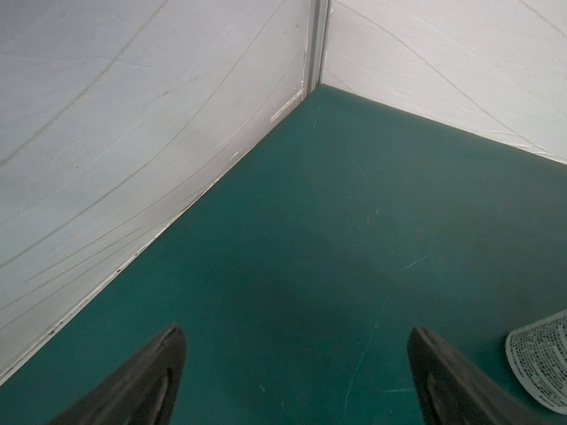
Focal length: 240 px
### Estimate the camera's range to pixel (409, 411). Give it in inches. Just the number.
6.9

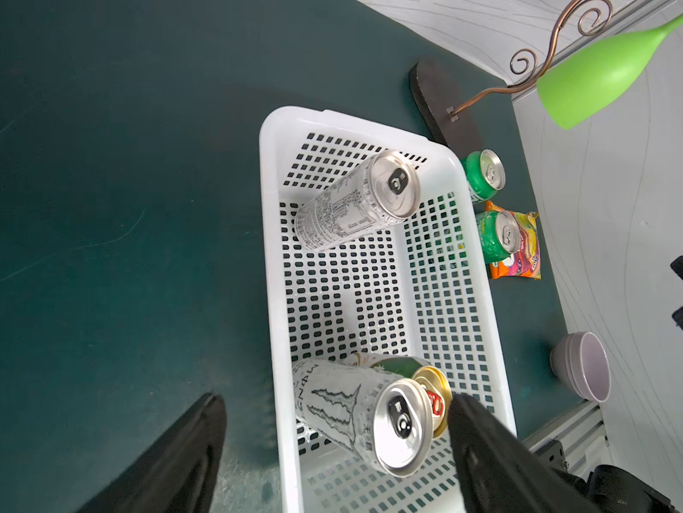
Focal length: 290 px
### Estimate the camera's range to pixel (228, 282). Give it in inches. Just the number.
11.2

